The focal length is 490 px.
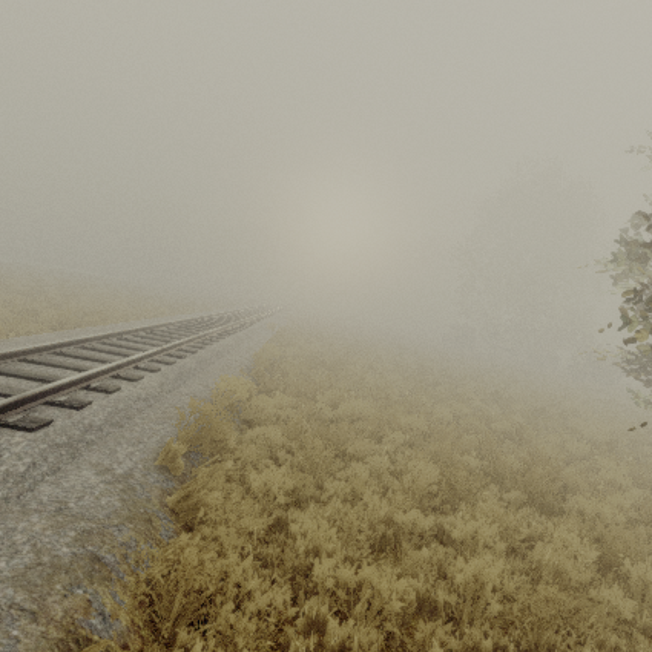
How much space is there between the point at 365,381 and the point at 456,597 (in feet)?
37.0

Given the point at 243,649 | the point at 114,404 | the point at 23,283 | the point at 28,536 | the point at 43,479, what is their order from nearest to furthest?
the point at 243,649, the point at 28,536, the point at 43,479, the point at 114,404, the point at 23,283

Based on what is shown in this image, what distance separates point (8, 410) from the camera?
589 centimetres

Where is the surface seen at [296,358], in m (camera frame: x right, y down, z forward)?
(-1.09, 1.26, 18.92)

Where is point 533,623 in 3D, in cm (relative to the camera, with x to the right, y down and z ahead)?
(185, 265, 426)

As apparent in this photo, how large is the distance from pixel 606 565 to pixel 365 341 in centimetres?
2655

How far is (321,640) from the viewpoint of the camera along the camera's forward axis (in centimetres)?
409

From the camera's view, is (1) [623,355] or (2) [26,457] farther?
(1) [623,355]

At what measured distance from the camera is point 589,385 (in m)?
29.9

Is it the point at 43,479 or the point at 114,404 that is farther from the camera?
the point at 114,404

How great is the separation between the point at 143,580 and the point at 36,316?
1456cm

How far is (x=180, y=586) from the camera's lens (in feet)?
12.5

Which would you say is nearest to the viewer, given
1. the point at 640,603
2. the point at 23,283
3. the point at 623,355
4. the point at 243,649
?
the point at 243,649

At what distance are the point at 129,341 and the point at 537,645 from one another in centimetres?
1154

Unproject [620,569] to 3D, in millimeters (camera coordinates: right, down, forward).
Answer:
(3586, 2969, 5791)

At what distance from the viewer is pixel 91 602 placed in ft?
11.4

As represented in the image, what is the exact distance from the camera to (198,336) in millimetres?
15407

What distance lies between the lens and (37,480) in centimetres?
480

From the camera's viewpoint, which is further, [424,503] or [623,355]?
[623,355]

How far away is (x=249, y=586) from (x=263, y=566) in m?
1.04

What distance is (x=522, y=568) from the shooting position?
17.7 ft

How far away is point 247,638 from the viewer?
11.5ft
